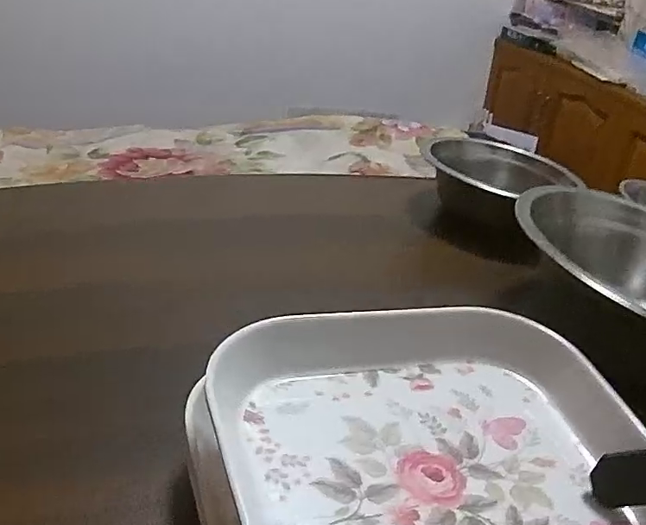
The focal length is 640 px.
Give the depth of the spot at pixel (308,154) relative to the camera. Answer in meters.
The camera is 1.405 metres from the spot at pixel (308,154).
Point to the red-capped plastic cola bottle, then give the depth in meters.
No red-capped plastic cola bottle in view, so I can't say.
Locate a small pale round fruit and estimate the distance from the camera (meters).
I can't spot any small pale round fruit.
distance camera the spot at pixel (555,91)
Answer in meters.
Close to 2.064 metres.
